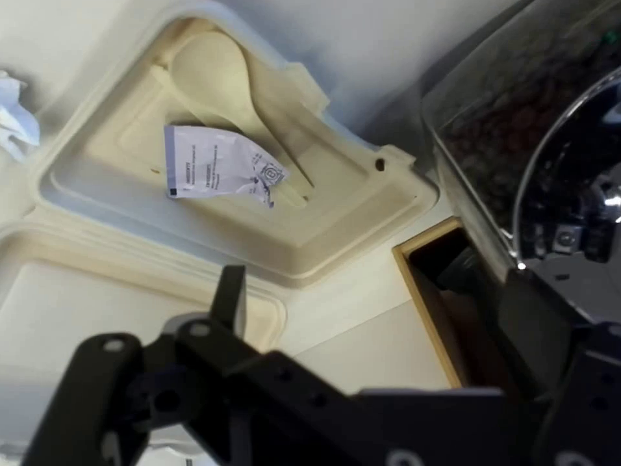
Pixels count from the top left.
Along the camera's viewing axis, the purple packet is 27.5 centimeters out.
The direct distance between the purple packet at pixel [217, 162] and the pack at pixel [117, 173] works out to 5.9 centimeters.
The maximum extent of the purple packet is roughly 7.3 centimeters.
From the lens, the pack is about 27.8 centimeters away.
